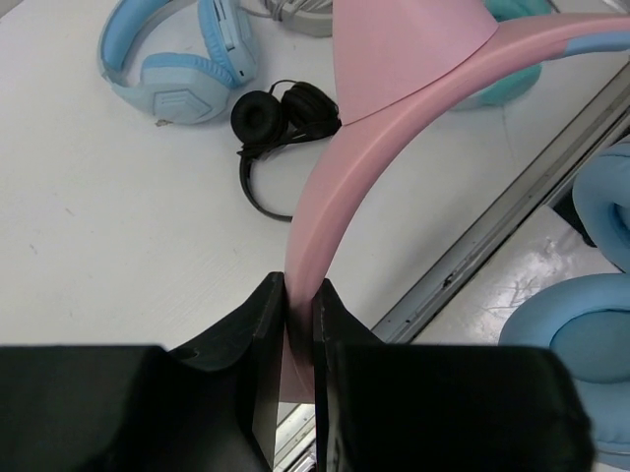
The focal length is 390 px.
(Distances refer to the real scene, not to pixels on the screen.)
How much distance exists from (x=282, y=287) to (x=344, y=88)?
0.219 ft

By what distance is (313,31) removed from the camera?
0.53 meters

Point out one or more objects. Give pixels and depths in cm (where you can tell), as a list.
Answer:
- pink cat ear (394, 50): 10.2 cm
- padded blue cups (591, 324)
- smooth pink band (340, 187)

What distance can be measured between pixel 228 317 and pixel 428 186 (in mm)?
431

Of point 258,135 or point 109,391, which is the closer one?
point 109,391

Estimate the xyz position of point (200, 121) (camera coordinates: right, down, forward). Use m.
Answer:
(-0.148, -0.152, 0.496)

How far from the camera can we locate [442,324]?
17.86 inches

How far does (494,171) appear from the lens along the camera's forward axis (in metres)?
0.49

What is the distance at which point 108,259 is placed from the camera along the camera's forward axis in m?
0.49

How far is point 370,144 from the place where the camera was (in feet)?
0.34

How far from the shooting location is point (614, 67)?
515mm

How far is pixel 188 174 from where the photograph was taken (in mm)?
505

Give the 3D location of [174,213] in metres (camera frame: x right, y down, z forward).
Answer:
(-0.180, -0.033, 0.495)

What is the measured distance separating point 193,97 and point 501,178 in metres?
0.39

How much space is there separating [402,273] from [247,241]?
0.19 m

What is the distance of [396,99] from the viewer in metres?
0.10

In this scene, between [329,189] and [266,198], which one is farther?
[266,198]

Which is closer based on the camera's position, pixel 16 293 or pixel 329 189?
pixel 329 189
